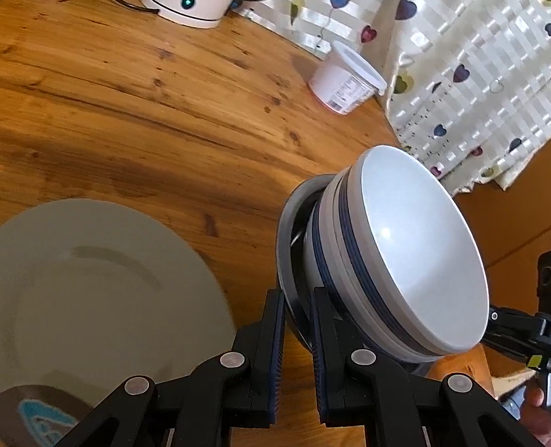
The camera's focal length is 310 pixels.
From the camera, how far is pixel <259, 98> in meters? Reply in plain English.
Relative to the camera, pixel <259, 98> sits at a depth of 0.374 m.
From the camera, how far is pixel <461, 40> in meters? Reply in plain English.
Relative to the camera, pixel <461, 40> sits at a depth of 0.559 m.
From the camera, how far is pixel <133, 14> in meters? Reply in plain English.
Relative to the camera, pixel <133, 14> sits at a depth of 0.320 m.
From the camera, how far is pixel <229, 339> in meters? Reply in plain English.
Relative to the camera, pixel <229, 339> sits at a depth of 0.159 m.
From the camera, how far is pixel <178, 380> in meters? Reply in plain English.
Relative to the camera, pixel <178, 380> sits at a depth of 0.073 m.
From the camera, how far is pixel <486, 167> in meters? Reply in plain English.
Relative to the camera, pixel <486, 167> sits at a depth of 0.878 m.
